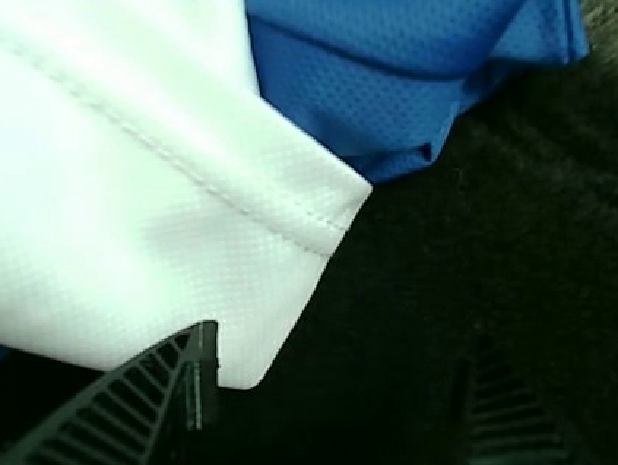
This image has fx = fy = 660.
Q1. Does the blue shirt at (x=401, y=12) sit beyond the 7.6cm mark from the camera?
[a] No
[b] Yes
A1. [b]

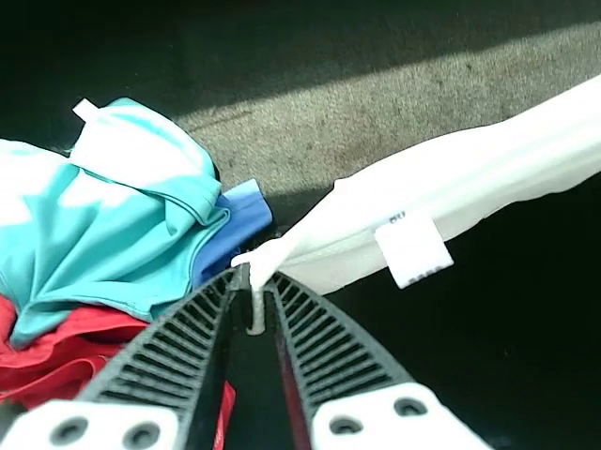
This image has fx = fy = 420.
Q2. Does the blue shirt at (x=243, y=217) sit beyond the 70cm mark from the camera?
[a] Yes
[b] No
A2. [b]

